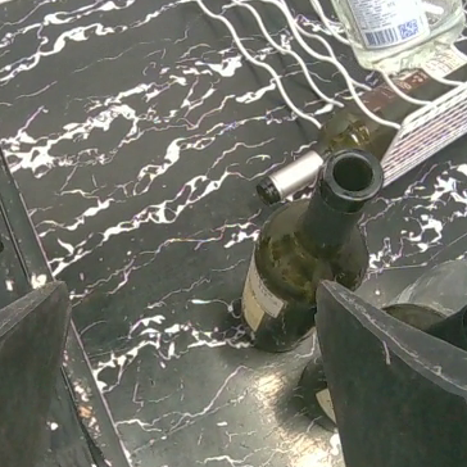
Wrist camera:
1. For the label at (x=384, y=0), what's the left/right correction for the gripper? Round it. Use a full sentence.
The left-right offset of the label at (x=384, y=0) with respect to the end effector is 5 inches right.
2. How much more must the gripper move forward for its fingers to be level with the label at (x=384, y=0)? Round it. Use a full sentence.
Depth-wise, along the approach, the label at (x=384, y=0) lies in front of the fingers by 11 inches.
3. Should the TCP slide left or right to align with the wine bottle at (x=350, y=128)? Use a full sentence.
The wine bottle at (x=350, y=128) lies to the gripper's right.
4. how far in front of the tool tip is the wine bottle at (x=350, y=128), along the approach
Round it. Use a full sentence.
Along the tool axis, the wine bottle at (x=350, y=128) sits beyond the tool tip by 13 inches.
